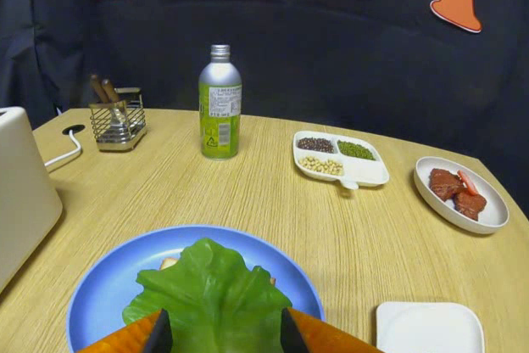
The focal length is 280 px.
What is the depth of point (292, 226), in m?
0.32
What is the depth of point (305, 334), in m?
0.11
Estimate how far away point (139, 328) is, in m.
0.12
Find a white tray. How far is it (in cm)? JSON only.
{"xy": [364, 171], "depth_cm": 40.4}
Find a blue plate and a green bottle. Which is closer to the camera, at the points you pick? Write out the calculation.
Blue plate: at (107, 290), depth ~ 21.6 cm
Green bottle: at (220, 78), depth ~ 36.0 cm
Comparison: 21.6 < 36.0
Closer to the camera: blue plate
